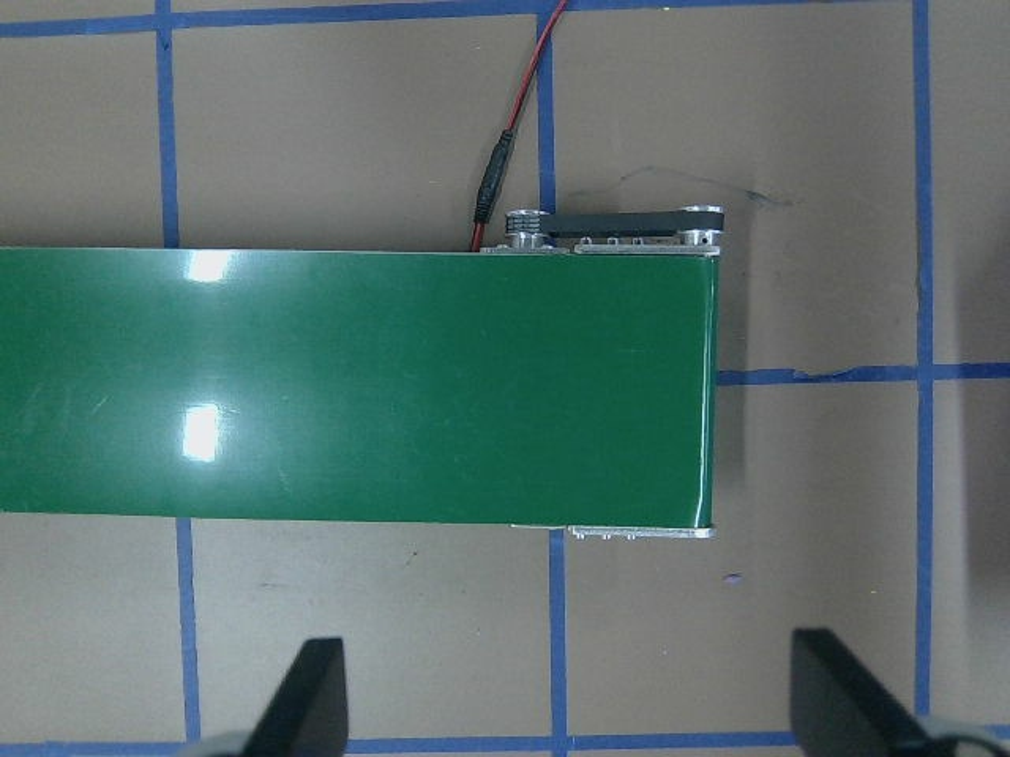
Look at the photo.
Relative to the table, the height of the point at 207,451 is 6.4 centimetres.
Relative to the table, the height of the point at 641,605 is 0.0 centimetres.
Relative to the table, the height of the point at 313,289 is 6.6 centimetres.
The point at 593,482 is 6.8 centimetres above the table.
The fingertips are 31.6 centimetres off the table.
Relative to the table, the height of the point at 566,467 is 6.8 centimetres.
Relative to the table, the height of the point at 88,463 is 6.4 centimetres.
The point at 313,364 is 6.5 centimetres above the table.
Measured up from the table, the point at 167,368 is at 6.4 centimetres.
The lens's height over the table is 47.3 centimetres.
